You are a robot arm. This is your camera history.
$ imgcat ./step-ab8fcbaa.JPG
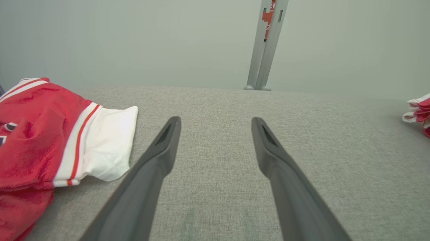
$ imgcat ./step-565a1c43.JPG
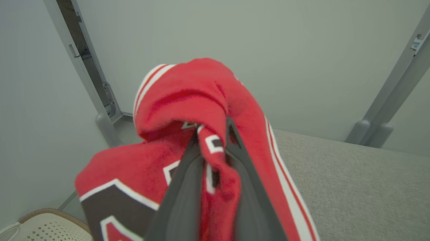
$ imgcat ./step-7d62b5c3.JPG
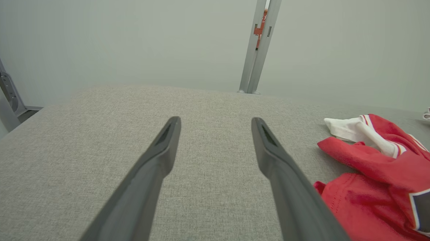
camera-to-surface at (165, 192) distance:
199mm
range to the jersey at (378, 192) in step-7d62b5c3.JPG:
194mm
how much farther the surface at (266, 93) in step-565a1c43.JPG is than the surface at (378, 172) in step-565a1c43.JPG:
317mm
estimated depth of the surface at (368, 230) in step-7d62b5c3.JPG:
179mm
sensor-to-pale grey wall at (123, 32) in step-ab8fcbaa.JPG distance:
544mm
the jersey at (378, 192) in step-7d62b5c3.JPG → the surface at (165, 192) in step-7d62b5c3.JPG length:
235mm
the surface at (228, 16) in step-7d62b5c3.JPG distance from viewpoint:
600mm
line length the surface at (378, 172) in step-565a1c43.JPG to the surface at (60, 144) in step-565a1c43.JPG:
678mm
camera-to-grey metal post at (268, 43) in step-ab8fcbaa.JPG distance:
595mm
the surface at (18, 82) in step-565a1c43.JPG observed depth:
332mm
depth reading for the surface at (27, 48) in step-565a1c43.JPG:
332mm
